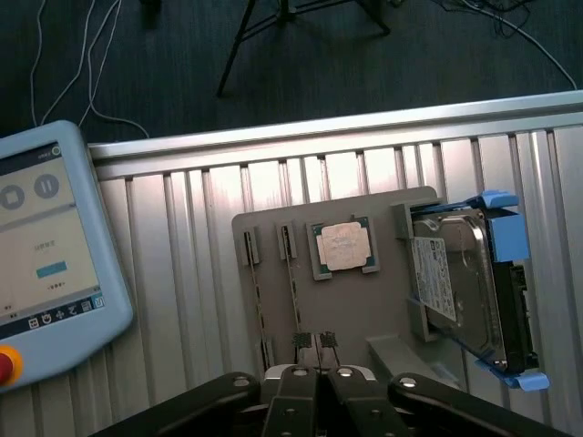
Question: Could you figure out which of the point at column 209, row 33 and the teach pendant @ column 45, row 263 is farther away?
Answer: The point at column 209, row 33

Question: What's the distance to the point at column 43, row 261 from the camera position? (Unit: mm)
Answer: 335 mm

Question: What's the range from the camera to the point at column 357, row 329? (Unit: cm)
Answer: 35.5 cm

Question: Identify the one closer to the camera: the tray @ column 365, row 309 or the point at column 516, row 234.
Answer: The point at column 516, row 234

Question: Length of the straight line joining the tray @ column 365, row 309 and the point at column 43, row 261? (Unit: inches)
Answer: 12.3 in

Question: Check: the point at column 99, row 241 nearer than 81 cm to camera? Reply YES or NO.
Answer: YES

